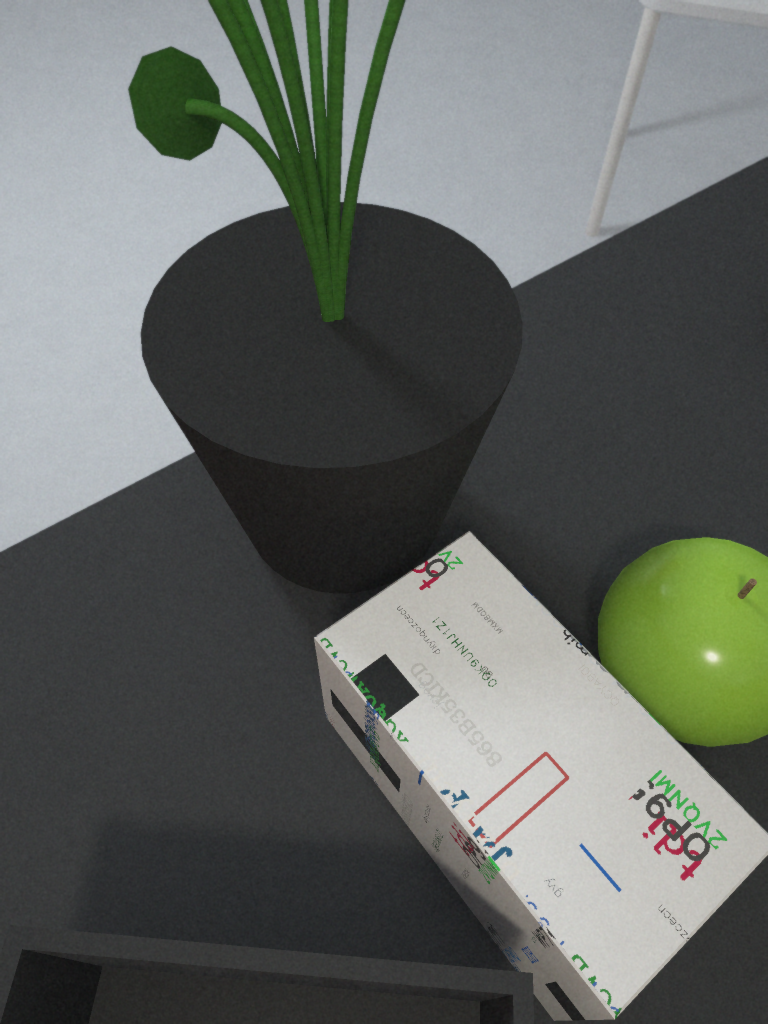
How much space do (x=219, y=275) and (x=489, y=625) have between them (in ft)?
0.53

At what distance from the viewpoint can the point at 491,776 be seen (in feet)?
0.74

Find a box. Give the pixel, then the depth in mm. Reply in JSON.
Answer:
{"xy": [533, 780], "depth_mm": 225}

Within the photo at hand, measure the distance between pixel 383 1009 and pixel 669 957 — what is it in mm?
107

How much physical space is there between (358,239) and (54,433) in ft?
3.76

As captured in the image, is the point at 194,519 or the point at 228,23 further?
the point at 194,519

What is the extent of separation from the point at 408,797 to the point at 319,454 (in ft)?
0.40

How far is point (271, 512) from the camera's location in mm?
276

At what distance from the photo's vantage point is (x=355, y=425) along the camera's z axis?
0.24 meters

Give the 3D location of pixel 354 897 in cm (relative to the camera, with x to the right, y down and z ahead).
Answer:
(-1.1, 14.0, 27.9)

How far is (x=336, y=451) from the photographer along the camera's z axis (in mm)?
239

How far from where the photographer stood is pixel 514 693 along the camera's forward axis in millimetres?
240

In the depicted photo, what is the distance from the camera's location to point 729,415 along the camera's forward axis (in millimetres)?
409

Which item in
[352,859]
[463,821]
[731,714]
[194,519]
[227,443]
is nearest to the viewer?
[463,821]

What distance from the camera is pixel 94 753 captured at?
0.31m

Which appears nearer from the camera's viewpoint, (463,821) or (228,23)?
(228,23)

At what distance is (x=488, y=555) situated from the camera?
26.7cm

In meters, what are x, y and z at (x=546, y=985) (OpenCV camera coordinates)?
(0.050, 0.147, 0.238)
